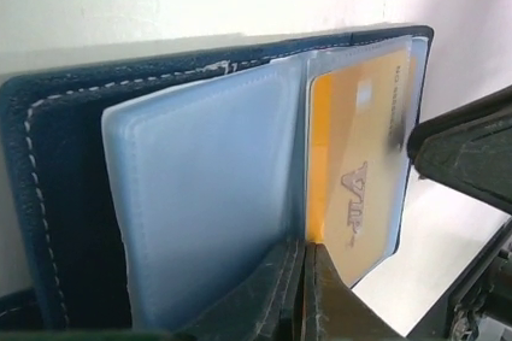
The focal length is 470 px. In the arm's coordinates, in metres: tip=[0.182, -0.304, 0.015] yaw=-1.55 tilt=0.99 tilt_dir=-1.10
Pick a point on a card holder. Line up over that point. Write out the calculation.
Card holder: pixel (51, 110)
Going straight down, the gripper lands at: (285, 238)
Offset right in the image ~ -0.062 m
Offset up in the image ~ 0.063 m
Image right, in the arm's axes = (cos(yaw), sin(yaw)) = (cos(-1.55), sin(-1.55)) = (0.021, -1.000)
Image up, in the arm's axes = (-sin(yaw), cos(yaw)) = (1.000, 0.021)
Move = offset right * image right + offset up * image up = -0.062 * (0.021, -1.000) + 0.063 * (1.000, 0.021) = (0.062, 0.063) m
New position = tip + move = (0.182, -0.304) + (0.062, 0.063) = (0.244, -0.241) m
Length of the move = sqrt(0.062**2 + 0.063**2) = 0.088 m
Lined up already (within 0.02 m)? 0.088 >= 0.02, so no
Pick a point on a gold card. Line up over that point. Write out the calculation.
Gold card: pixel (358, 101)
Going straight down, the gripper lands at: (285, 238)
Offset right in the image ~ 0.029 m
Offset up in the image ~ 0.040 m
Image right, in the arm's axes = (cos(yaw), sin(yaw)) = (cos(-1.55), sin(-1.55)) = (0.021, -1.000)
Image up, in the arm's axes = (-sin(yaw), cos(yaw)) = (1.000, 0.021)
Move = offset right * image right + offset up * image up = 0.029 * (0.021, -1.000) + 0.040 * (1.000, 0.021) = (0.041, -0.028) m
New position = tip + move = (0.182, -0.304) + (0.041, -0.028) = (0.223, -0.332) m
Length of the move = sqrt(0.041**2 + (-0.028)**2) = 0.050 m
Lined up already (within 0.02 m)? 0.050 >= 0.02, so no
